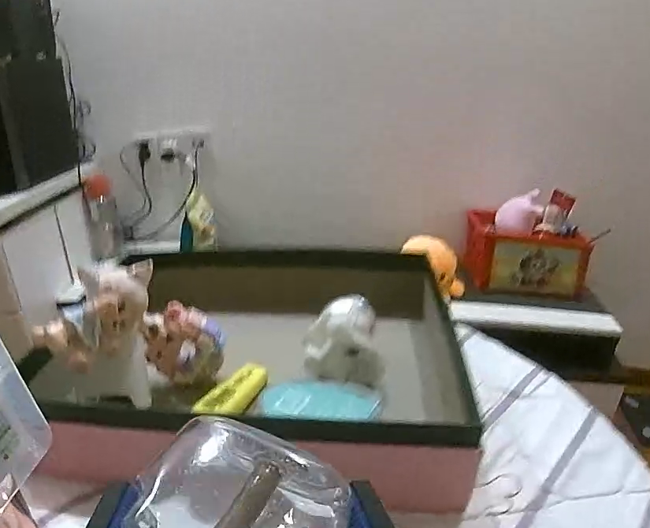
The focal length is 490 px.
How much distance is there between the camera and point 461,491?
22.0 centimetres

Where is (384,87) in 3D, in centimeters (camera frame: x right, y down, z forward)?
(17.4, -48.4, 126.0)

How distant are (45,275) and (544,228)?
4.333ft

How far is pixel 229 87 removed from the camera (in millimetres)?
1283

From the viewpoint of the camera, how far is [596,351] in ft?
3.553

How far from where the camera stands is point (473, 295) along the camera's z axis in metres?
1.184

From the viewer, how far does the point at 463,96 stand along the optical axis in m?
1.253

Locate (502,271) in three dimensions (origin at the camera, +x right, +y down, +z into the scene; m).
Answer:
(0.456, 0.002, 1.197)

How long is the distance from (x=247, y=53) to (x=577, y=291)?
1078 millimetres

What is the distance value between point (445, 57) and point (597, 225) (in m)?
0.661

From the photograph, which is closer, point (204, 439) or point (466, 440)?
point (204, 439)

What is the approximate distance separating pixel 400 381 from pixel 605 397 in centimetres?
105.2

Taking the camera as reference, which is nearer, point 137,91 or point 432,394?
point 432,394

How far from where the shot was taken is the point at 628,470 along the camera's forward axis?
245mm

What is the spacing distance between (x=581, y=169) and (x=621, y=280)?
39.1 centimetres

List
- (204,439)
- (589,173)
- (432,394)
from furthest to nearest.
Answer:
(589,173) > (432,394) > (204,439)

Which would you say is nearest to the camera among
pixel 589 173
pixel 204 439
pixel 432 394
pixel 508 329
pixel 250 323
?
pixel 204 439

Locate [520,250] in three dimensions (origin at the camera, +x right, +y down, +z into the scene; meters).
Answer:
(0.498, -0.055, 1.174)

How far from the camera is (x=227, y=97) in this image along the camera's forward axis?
4.243 feet

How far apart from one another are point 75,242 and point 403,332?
1.134 m

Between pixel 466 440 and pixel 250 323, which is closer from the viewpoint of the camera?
pixel 466 440

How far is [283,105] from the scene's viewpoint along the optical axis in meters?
1.296

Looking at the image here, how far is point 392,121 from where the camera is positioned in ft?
4.240
